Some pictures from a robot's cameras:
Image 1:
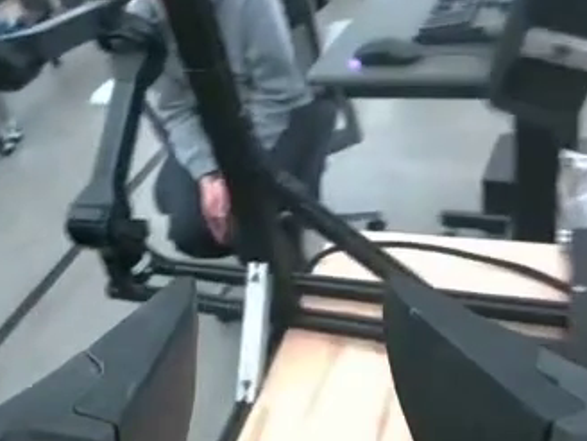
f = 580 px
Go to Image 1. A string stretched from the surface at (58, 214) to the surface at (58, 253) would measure 31.3 cm.
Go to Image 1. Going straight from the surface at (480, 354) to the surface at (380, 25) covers 116.5 cm.
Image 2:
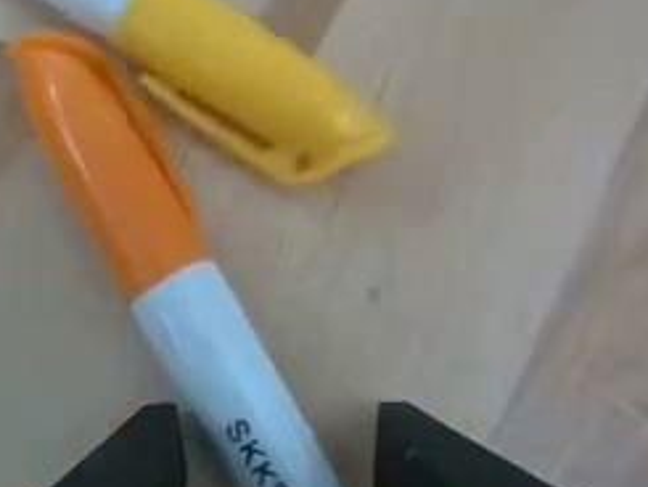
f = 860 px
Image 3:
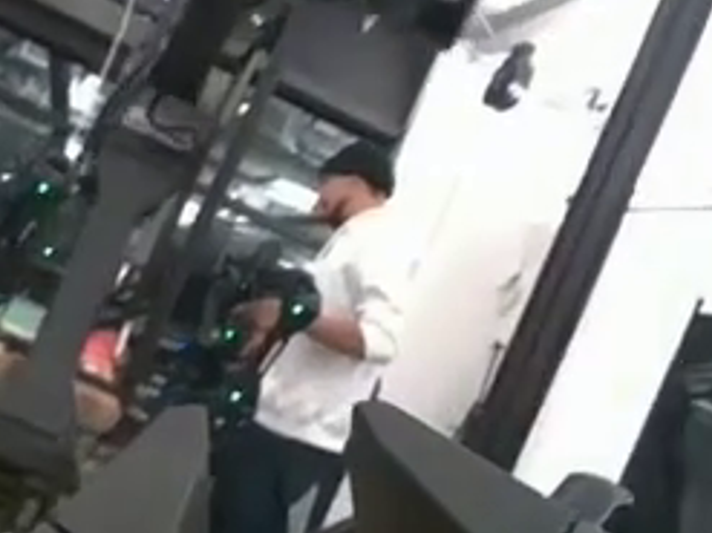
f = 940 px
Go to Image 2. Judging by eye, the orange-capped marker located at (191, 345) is 9.2 cm from the camera.
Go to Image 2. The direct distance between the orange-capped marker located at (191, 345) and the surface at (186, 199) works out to 1.7 cm.
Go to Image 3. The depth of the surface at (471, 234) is 498.7 cm.
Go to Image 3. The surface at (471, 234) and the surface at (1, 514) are 439.2 cm apart.
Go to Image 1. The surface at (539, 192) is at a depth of 104.2 cm.
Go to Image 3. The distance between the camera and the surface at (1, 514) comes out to 69.2 cm.
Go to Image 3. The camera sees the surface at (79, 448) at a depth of 72.2 cm.
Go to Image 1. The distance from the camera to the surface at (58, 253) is 234.6 cm.
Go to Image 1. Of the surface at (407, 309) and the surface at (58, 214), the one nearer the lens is the surface at (407, 309).
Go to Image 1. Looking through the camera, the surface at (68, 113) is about 346.1 cm away.
